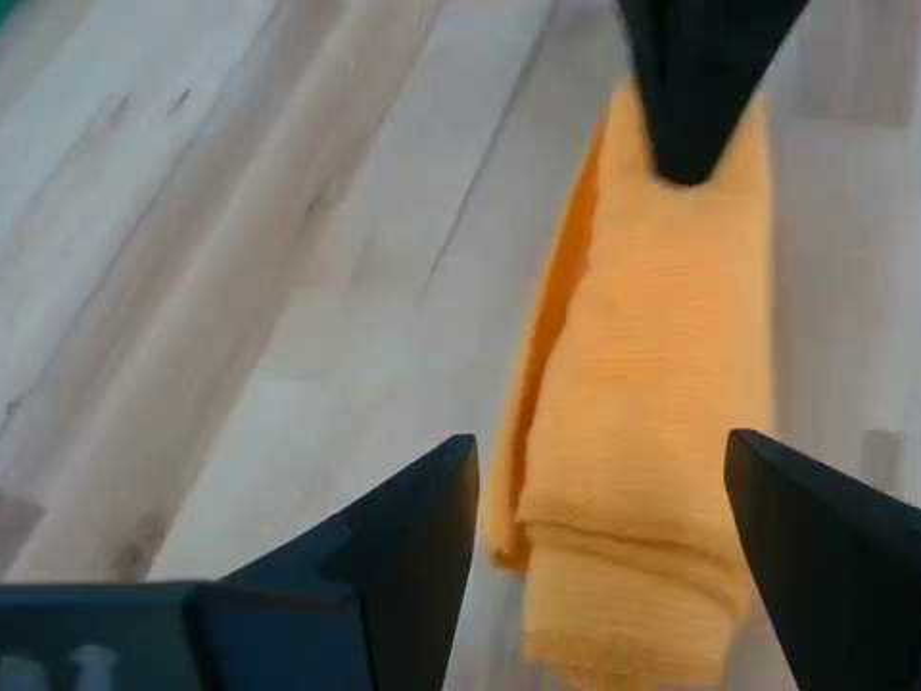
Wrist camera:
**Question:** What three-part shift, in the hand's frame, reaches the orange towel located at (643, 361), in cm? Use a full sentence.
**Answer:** The move that takes the tool tip to the orange towel located at (643, 361), in its own frame, is 1.5cm to the right, 0.0cm up and 4.8cm forward.

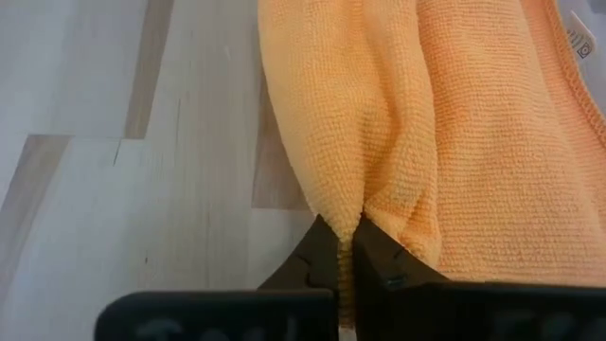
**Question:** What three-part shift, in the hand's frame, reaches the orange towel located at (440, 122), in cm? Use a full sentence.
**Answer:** The move that takes the tool tip to the orange towel located at (440, 122), in its own frame, is 4.3cm to the right, 3.1cm up and 2.5cm forward.

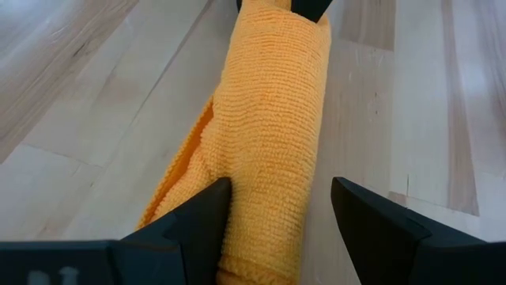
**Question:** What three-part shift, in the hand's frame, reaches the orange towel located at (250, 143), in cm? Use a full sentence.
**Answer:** The move that takes the tool tip to the orange towel located at (250, 143), in its own frame, is 1.2cm to the left, 1.9cm up and 0.6cm forward.

